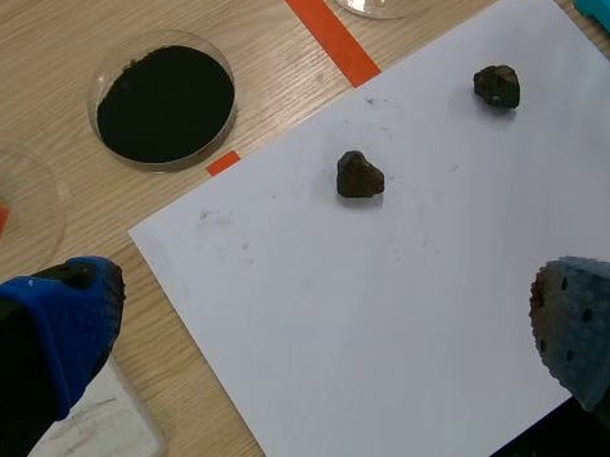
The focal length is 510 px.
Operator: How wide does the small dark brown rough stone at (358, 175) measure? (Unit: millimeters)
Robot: 25 mm
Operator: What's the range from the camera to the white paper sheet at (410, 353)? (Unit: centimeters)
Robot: 26.7 cm
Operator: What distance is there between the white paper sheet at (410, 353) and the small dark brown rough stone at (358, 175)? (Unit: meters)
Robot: 0.100 m
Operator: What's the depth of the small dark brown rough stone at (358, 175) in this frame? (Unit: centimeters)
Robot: 27.3 cm
